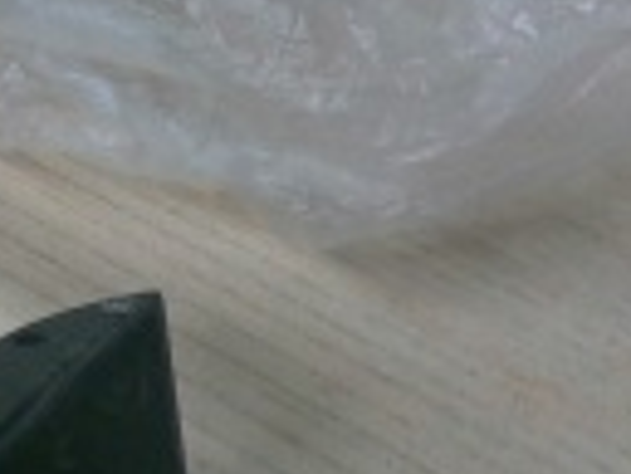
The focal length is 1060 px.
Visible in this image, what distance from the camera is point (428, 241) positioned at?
11.2cm

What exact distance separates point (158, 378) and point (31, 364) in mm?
11

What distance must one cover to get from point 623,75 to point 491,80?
0.012m

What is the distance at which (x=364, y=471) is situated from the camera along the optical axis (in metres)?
0.102

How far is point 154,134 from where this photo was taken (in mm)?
100

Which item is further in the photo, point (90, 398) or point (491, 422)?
point (491, 422)

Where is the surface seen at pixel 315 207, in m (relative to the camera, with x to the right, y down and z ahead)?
(0.000, -0.003, 0.095)

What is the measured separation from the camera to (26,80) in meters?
0.104

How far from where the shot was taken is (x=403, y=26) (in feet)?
0.297

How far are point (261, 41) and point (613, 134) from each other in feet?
0.112

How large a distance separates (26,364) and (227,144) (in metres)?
0.028

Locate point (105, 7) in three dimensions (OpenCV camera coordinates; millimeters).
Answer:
(-17, -19, 97)

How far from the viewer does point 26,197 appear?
12.6cm

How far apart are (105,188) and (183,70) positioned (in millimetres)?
32

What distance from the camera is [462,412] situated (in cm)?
10.2

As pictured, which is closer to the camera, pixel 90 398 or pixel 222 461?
pixel 90 398

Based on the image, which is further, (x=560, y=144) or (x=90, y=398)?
(x=560, y=144)

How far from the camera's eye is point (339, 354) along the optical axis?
0.356 feet

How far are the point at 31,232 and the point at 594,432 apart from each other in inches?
2.50

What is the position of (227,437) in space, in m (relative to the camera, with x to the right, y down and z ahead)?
(-0.008, 0.019, 0.107)

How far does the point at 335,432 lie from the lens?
10.5 centimetres
